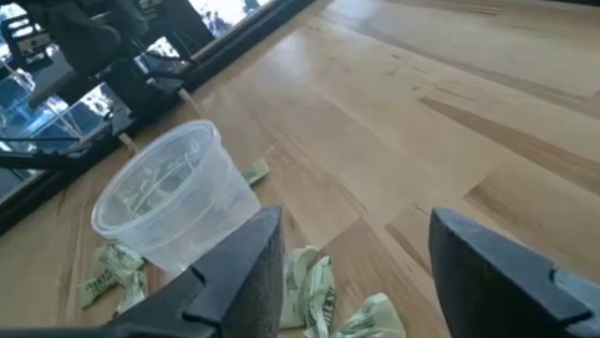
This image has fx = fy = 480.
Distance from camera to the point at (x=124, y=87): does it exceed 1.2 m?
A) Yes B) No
B)
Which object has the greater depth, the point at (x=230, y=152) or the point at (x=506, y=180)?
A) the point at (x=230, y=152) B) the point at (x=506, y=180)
A)
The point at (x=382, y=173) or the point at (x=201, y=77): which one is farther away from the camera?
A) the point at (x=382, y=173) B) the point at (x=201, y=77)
B)
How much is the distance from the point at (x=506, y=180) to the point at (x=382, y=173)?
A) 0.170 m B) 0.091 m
B)
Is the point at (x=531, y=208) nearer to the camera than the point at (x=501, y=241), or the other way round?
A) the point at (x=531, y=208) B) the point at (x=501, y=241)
B)
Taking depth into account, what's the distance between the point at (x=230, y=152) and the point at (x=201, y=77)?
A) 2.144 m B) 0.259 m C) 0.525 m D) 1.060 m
B)
